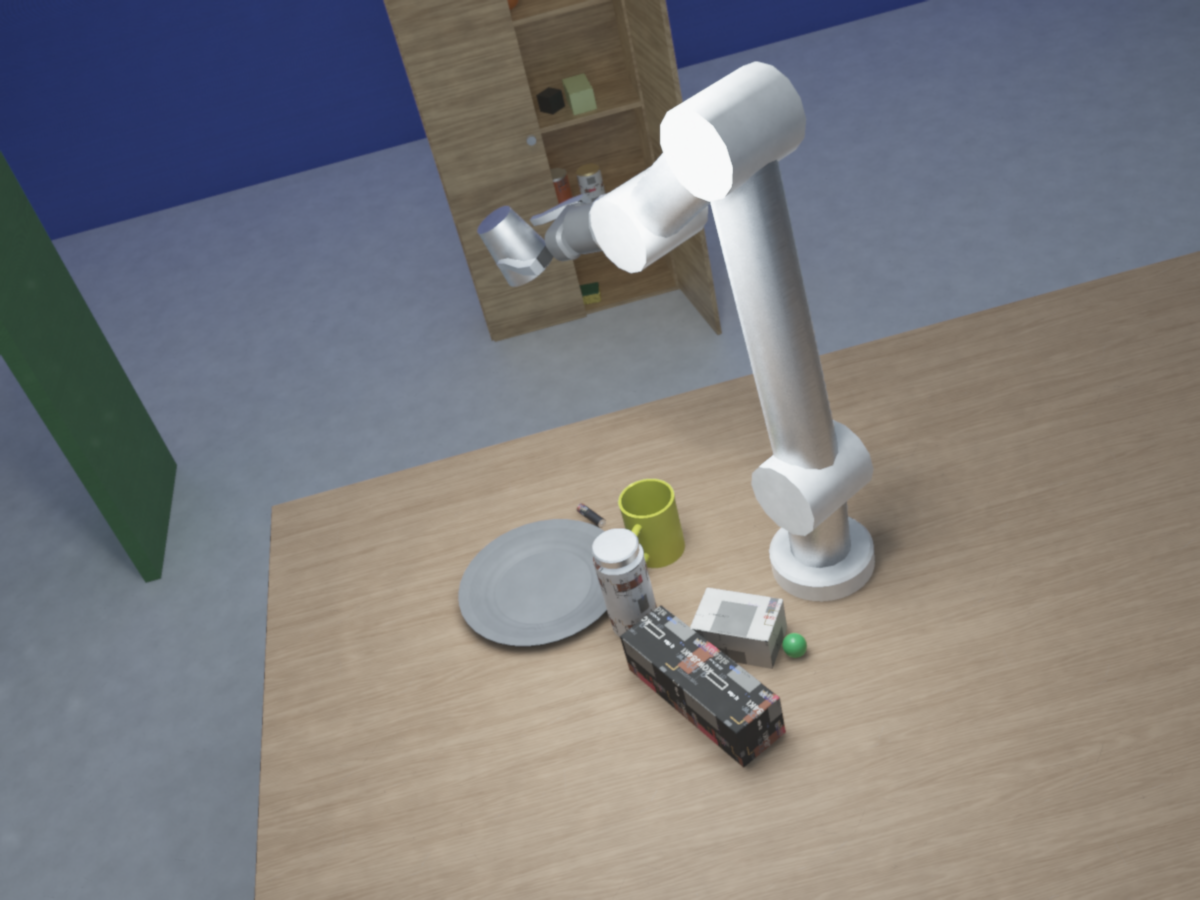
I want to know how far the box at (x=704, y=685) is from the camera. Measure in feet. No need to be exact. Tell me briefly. Roughly 5 feet.
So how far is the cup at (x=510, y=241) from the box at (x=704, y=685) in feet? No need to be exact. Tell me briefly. About 2 feet apart.
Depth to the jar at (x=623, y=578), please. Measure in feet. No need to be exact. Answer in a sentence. It's about 5 feet away.
